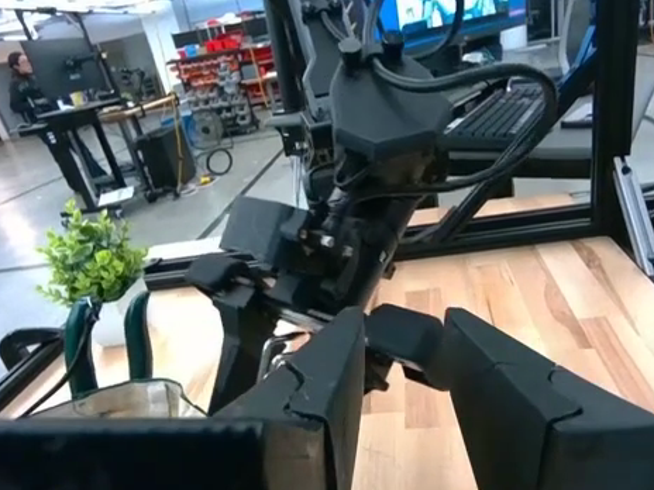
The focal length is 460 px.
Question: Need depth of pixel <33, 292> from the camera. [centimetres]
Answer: ~300.4 centimetres

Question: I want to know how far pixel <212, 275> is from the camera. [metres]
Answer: ~0.291 metres

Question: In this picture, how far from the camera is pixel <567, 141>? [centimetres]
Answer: ~76.9 centimetres

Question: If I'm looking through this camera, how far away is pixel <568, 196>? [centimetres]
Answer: ~67.1 centimetres

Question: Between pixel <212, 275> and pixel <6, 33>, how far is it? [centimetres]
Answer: ~582.6 centimetres

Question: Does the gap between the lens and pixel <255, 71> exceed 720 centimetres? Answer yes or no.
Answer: no

